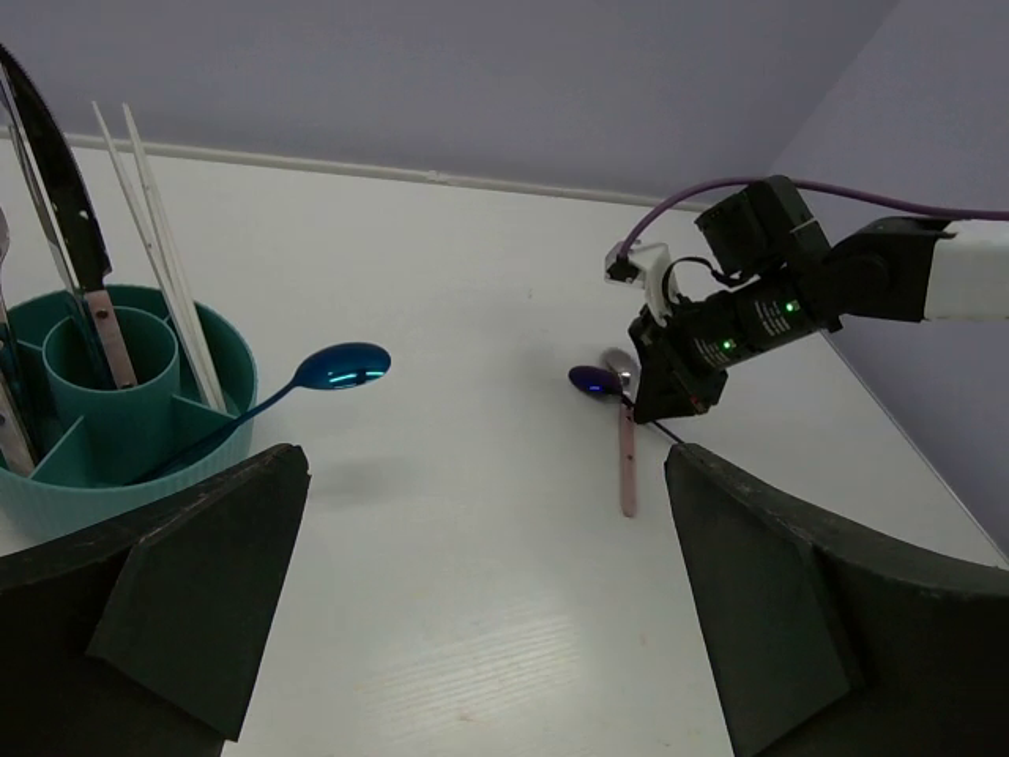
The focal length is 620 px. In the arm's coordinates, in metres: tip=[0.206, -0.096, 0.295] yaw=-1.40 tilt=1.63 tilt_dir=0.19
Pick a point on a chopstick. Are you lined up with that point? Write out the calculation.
Chopstick: at (160, 245)
Where the gripper would land if lowered straight down: (327, 737)
Gap right in the image ~ -0.164 m
Gap up in the image ~ 0.228 m
Image right, in the arm's axes = (cos(yaw), sin(yaw)) = (cos(-1.40), sin(-1.40)) = (0.170, -0.985)
Image up, in the arm's axes = (-sin(yaw), cos(yaw)) = (0.985, 0.170)
Move = gap right * image right + gap up * image up = -0.164 * (0.170, -0.985) + 0.228 * (0.985, 0.170) = (0.197, 0.200) m
Target = tip + move = (0.206, -0.096) + (0.197, 0.200) = (0.403, 0.104) m
Distance to move = sqrt(0.197**2 + 0.200**2) = 0.281 m
Lined up (within 0.02 m)? 0.281 >= 0.02, so no
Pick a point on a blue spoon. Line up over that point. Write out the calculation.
Blue spoon: at (355, 363)
Where the gripper would land if lowered straight down: (327, 737)
Gap right in the image ~ -0.033 m, after correcting for the viewing angle (in raw pixels, the point is right of the landing spot)
Gap up in the image ~ 0.168 m
Image right, in the arm's axes = (cos(yaw), sin(yaw)) = (cos(-1.40), sin(-1.40)) = (0.170, -0.985)
Image up, in the arm's axes = (-sin(yaw), cos(yaw)) = (0.985, 0.170)
Move = gap right * image right + gap up * image up = -0.033 * (0.170, -0.985) + 0.168 * (0.985, 0.170) = (0.160, 0.061) m
Target = tip + move = (0.206, -0.096) + (0.160, 0.061) = (0.366, -0.035) m
Distance to move = sqrt(0.160**2 + 0.061**2) = 0.171 m
Lined up already (within 0.02 m)? 0.171 >= 0.02, so no
